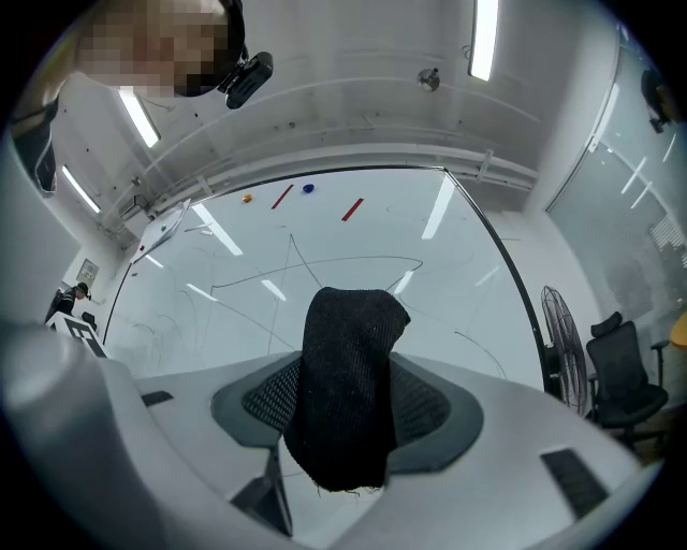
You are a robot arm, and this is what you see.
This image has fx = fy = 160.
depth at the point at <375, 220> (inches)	11.8
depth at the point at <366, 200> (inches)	13.2
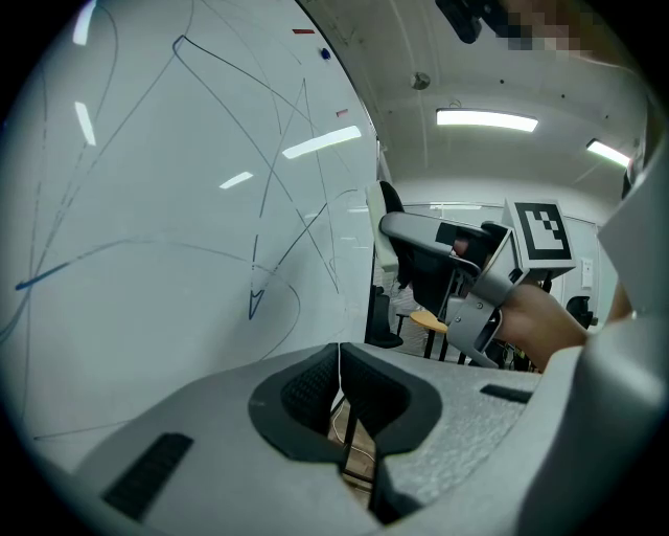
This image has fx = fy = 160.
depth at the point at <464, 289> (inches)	6.0
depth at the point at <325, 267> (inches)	9.8
